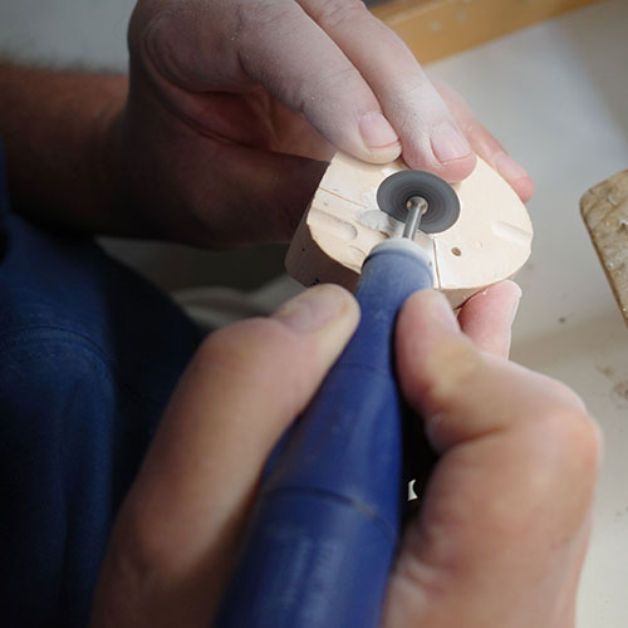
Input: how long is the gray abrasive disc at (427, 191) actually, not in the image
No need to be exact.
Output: Approximately 23 millimeters.
